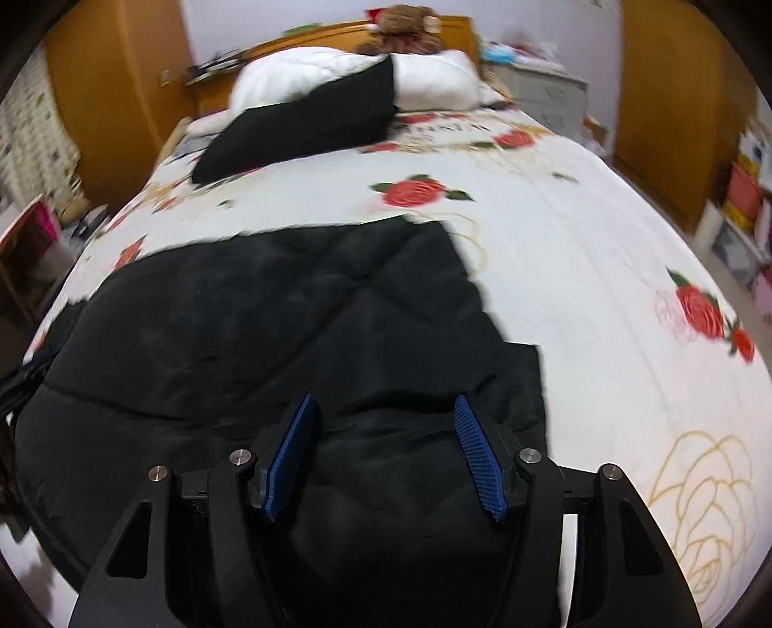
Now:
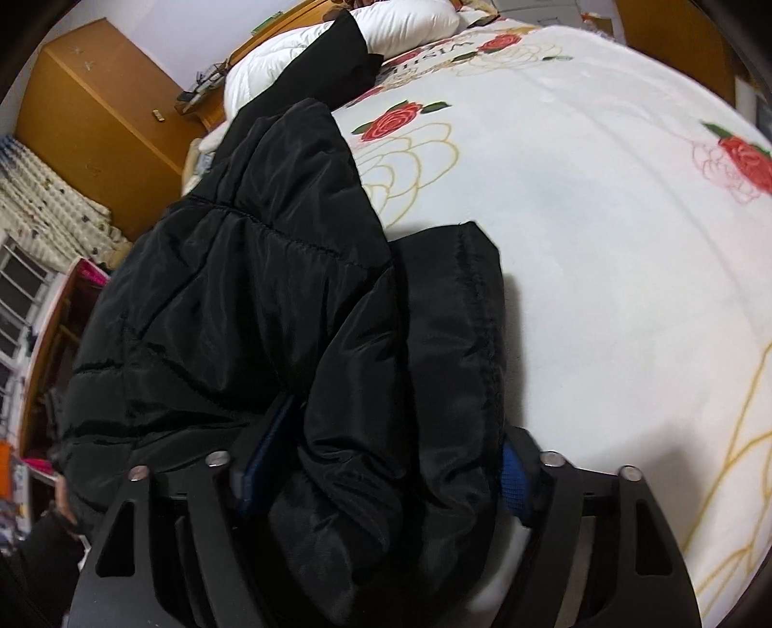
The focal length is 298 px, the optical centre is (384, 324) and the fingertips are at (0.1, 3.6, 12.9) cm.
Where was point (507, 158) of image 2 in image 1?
[527, 279]
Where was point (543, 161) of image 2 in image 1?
[553, 290]
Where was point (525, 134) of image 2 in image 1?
[540, 258]
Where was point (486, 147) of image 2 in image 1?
[507, 260]
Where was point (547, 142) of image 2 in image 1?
[556, 272]
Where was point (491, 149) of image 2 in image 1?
[512, 263]
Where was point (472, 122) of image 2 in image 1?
[495, 228]
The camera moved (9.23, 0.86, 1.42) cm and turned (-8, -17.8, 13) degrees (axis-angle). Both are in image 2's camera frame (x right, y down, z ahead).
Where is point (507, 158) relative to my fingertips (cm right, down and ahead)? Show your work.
In image 1: (527, 279)
Lens distortion: large, but it has little effect on this depth
Corrected for the turn = (527, 279) rotated by (8, 17.8, -13) degrees = (651, 166)
Disparity in x = 651 − 507 = 144 px
Pixels from centre = 651 − 384 = 267 px
Depth = (focal length × move right − pixels from centre × move ahead) / disparity = (298 × 9.23 − 267 × 1.42) / 144 = (2750.54 − 379.14) / 144 = 2371.4 / 144 = 16.5 cm
Right of the camera ≈ 8.3 cm
Down from the camera ≈ -11.2 cm
From the fingertips = (right, down, depth) − fingertips = (8.3, -11.2, 16.5) − (0.1, 3.6, 12.9) = (8.2, -14.8, 3.6) cm
Would closing now pinch that exact spot? no
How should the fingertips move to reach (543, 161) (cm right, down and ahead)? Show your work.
In image 1: (553, 290)
Lens distortion: large, but it has little effect on this depth
Corrected for the turn = (553, 290) rotated by (8, 17.8, -13) degrees = (695, 168)
Disparity in x = 695 − 543 = 152 px
Pixels from centre = 695 − 384 = 311 px
Depth = (focal length × move right − pixels from centre × move ahead) / disparity = (298 × 9.23 − 311 × 1.42) / 152 = (2750.54 − 441.62) / 152 = 2308.92 / 152 = 15.2 cm
Right of the camera ≈ 10.4 cm
Down from the camera ≈ -10.6 cm
From the fingertips = (right, down, depth) − fingertips = (10.4, -10.6, 15.2) − (0.1, 3.6, 12.9) = (10.3, -14.2, 2.3) cm
Would closing now pinch that exact spot? no
